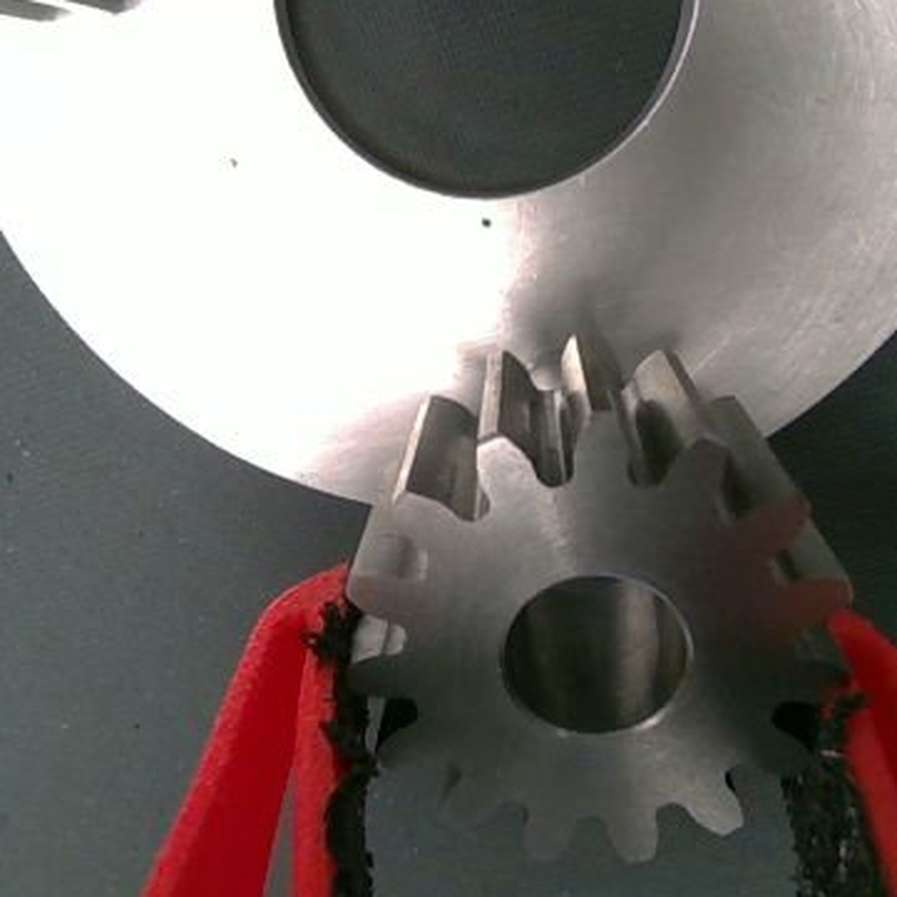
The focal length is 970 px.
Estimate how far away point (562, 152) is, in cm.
12.1
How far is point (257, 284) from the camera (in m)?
0.122
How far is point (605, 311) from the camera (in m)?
0.122
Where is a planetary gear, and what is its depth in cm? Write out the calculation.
Pixel: (614, 600)
Edges: (383, 501), (813, 703)
Size in the image = √((813 - 383)² + (703 - 501)²) = 475 px
Physical size ≈ 3.9 cm
Distance from the camera = focal length · physical size / size in the image = 970 · 3.9 / 475 = 8.0 cm
